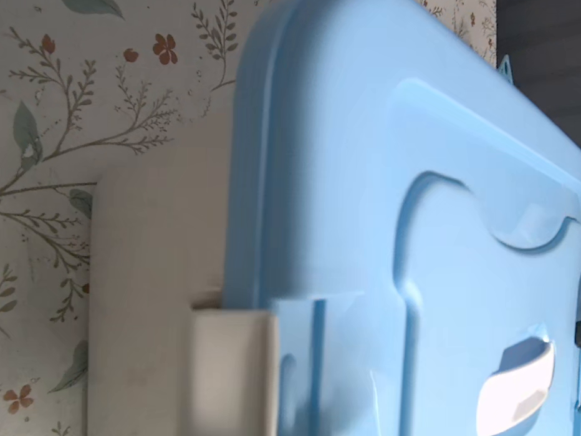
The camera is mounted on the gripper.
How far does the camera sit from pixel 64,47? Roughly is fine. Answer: 22 cm
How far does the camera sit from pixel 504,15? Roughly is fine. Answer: 75 cm
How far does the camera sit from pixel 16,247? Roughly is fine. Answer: 21 cm
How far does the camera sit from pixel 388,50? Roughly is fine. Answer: 10 cm
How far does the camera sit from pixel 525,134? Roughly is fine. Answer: 18 cm
